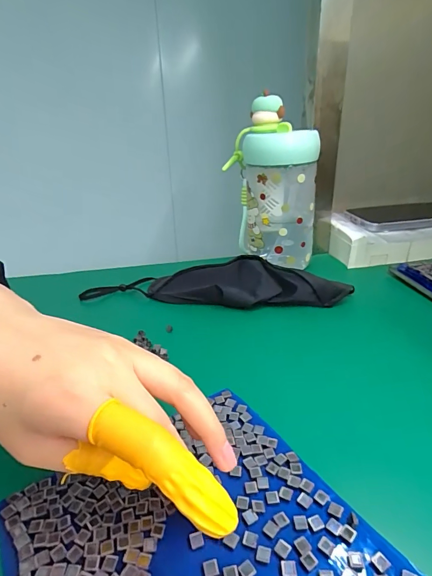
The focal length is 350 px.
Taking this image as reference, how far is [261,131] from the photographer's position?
15.19 inches

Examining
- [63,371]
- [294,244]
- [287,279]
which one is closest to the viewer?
[63,371]

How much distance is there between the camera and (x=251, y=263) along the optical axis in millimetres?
389

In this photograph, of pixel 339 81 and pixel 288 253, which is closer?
pixel 339 81

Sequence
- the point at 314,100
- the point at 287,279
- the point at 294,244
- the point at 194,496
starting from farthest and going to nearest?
the point at 294,244 → the point at 314,100 → the point at 287,279 → the point at 194,496

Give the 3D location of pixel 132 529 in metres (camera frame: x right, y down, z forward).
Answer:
(-0.040, 0.116, 0.169)

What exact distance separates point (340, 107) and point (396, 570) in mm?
424

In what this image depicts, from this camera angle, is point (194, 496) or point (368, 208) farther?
point (368, 208)

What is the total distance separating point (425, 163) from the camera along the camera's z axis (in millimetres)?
487

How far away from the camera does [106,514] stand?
0.177 meters

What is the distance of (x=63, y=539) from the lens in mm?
167

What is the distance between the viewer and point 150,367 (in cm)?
17.5

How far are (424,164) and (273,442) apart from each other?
458mm

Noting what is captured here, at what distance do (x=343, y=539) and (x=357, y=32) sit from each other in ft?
1.717

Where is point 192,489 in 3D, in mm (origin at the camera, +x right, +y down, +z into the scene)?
(-9, 75, 131)

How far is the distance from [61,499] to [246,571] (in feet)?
0.328

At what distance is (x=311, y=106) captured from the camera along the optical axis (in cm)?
40.6

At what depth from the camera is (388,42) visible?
0.488 metres

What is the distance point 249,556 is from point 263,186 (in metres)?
0.339

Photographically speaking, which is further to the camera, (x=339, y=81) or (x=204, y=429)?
(x=339, y=81)

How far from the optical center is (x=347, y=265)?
44.6cm

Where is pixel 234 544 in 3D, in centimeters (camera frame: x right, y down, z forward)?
(0.9, 11.8, 16.2)

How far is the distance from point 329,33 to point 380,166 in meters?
0.172
